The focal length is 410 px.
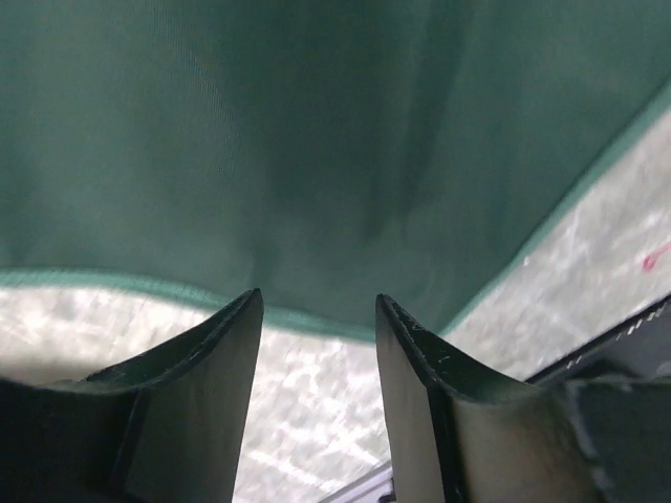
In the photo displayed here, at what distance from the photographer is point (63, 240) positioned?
0.535ft

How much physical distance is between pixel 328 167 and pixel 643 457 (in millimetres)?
129

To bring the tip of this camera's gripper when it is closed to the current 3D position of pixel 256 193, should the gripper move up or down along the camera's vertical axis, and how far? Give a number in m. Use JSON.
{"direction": "up", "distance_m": 0.040}

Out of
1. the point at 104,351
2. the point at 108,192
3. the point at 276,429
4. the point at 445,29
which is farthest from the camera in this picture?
the point at 276,429

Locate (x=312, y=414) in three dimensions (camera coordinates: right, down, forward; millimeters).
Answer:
(-14, 104, 265)

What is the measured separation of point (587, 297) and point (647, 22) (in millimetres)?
125

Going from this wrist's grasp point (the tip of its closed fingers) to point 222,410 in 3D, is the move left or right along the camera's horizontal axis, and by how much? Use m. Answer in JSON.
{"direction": "left", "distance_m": 0.021}

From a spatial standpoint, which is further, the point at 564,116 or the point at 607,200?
the point at 607,200

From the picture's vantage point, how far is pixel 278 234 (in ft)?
0.545

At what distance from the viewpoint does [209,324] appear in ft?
0.359

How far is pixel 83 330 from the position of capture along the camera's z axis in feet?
0.655

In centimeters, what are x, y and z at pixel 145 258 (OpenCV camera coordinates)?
(-7.9, 0.2, 17.1)

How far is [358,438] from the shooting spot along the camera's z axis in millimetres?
290

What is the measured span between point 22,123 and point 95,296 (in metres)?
0.081

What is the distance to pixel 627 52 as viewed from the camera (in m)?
0.126

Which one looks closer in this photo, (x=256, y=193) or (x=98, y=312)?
(x=256, y=193)

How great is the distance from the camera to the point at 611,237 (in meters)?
0.176

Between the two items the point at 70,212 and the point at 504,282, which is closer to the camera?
the point at 70,212

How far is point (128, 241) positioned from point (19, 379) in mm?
131

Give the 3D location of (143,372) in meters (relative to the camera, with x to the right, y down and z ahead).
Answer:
(-0.036, 0.022, 0.076)

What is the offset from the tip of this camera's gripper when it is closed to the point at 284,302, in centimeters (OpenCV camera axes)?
(-1.7, 0.5, 4.4)

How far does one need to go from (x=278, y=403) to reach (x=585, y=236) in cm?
19.1

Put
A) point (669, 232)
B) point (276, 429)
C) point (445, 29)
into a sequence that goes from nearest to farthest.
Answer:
point (445, 29)
point (669, 232)
point (276, 429)

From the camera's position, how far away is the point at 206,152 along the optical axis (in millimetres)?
141

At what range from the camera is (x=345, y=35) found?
0.119 meters

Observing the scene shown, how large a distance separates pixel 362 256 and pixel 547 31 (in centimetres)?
10.1

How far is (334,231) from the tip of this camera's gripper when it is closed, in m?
0.033
